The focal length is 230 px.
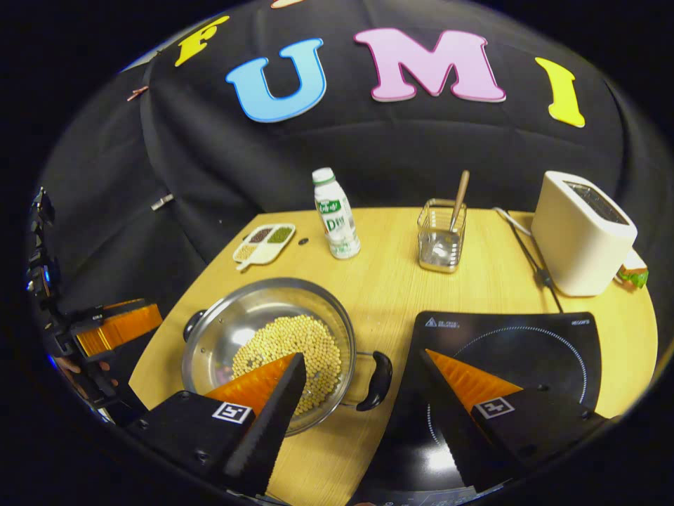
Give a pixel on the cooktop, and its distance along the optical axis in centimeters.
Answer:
(512, 351), 18.1 centimeters

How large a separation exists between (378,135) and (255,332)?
2.033 feet

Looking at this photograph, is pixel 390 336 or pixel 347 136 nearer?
pixel 390 336

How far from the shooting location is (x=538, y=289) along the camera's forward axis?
0.886 feet

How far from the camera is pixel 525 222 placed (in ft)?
1.330

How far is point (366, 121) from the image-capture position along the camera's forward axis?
1.721ft

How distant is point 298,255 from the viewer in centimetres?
54.2

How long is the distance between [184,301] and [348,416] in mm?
577

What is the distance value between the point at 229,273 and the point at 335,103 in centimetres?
61.2

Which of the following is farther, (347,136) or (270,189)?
(270,189)

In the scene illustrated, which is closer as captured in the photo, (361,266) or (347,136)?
(361,266)

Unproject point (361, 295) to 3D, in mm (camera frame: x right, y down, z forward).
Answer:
(43, 87, 400)

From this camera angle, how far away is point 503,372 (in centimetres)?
16.6

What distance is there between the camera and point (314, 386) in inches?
9.75

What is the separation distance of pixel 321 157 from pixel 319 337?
585mm

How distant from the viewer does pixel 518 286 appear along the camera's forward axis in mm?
294

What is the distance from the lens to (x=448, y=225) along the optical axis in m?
0.380

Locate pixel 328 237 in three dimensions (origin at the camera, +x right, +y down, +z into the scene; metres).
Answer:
(-0.018, -0.037, 0.464)
